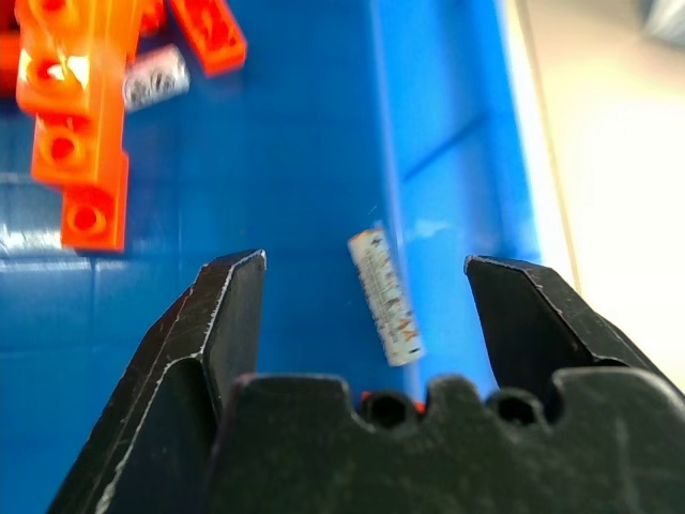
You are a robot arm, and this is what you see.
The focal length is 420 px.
Prompt: I want the depth gap: how far behind point 183,351 is the loose battery at 385,295? Use a full sentence.
Response: Measured from the camera, the loose battery at 385,295 sits behind point 183,351 by 9.1 cm.

Prompt: Depth estimate for point 42,27, please. Use a full sentence.
Response: The depth of point 42,27 is 10.6 cm.

Prompt: Along the viewing direction, how far away is point 663,56? Use a full sentence.
Response: Point 663,56 is at a depth of 22.6 cm.

Prompt: How far away from the viewer does point 156,267 sit? Use a full sentence.
Response: Point 156,267 lies at roughly 13.8 cm from the camera.

Prompt: What's the range from the camera to point 72,404? Use a full sentence.
Response: Point 72,404 lies at roughly 12.2 cm from the camera.

Prompt: Could you estimate how far point 538,51 is from the camera? Use a full sentence.
Response: Along the camera's viewing axis, point 538,51 is 20.2 cm out.

Prompt: What's the camera depth reading for point 529,305? Use a full sentence.
Response: From the lens, point 529,305 is about 7.6 cm away.

Prompt: Please estimate how far point 538,51 lies from the loose battery at 385,295. Use a full sentence.
Response: The direct distance between point 538,51 and the loose battery at 385,295 works out to 14.8 cm.

